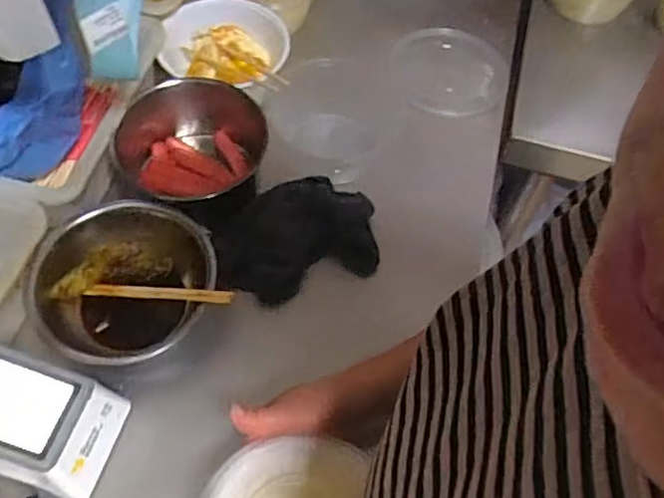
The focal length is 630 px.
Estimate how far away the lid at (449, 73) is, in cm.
89.6
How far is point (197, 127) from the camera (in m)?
0.711
